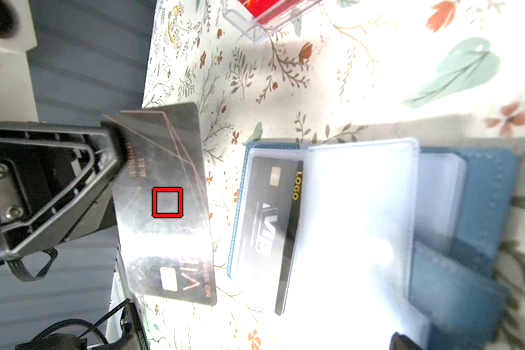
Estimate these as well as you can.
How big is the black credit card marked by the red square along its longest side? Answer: 8.4 centimeters, roughly.
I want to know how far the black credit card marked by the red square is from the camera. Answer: Roughly 11.6 centimeters.
